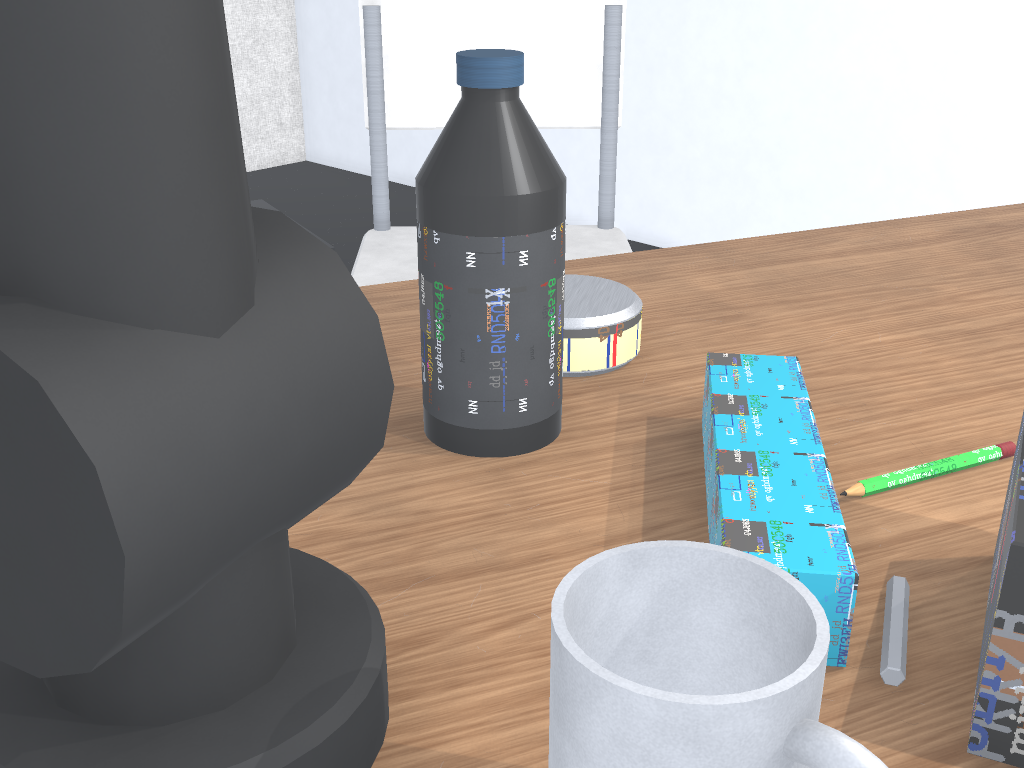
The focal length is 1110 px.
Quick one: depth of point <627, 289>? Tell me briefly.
About 25.7 inches.

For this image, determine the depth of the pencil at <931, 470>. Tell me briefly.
20.0 inches.

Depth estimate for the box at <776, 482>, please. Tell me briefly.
Roughly 16.9 inches from the viewpoint.

